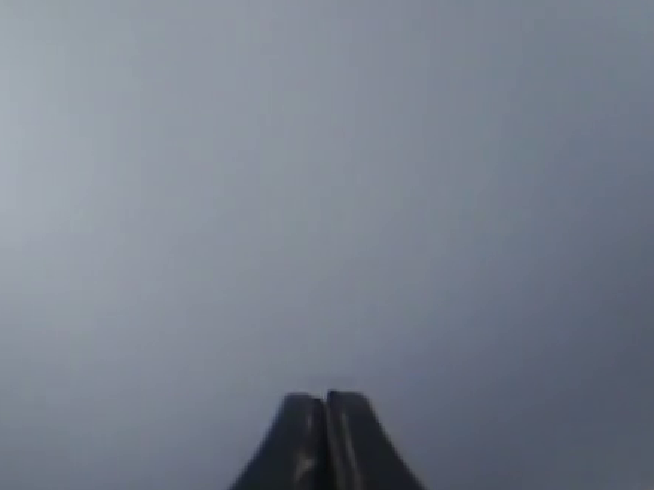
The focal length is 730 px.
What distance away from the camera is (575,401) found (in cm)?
80.9

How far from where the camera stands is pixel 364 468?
0.297ft

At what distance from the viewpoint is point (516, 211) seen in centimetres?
80.5

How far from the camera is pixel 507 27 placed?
797mm

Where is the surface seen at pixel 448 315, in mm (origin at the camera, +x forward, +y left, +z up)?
(820, -136, -79)

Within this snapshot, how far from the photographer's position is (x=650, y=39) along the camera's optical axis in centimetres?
78.6

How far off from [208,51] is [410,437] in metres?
0.495

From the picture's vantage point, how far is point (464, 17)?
0.800 m

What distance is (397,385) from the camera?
0.834 meters

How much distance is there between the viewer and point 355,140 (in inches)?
32.29

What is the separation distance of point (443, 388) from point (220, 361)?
261mm

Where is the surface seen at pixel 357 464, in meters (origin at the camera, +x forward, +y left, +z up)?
(0.092, -0.004, -0.028)

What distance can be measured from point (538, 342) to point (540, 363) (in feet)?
0.077

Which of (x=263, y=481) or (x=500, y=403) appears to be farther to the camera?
(x=500, y=403)

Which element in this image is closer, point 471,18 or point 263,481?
point 263,481

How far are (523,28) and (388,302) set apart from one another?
0.332 meters

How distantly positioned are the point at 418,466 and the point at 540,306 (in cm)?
23.1

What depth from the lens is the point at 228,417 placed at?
34.26 inches

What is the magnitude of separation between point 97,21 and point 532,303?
22.99 inches

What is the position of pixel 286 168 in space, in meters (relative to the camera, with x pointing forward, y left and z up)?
(0.831, 0.046, 0.087)
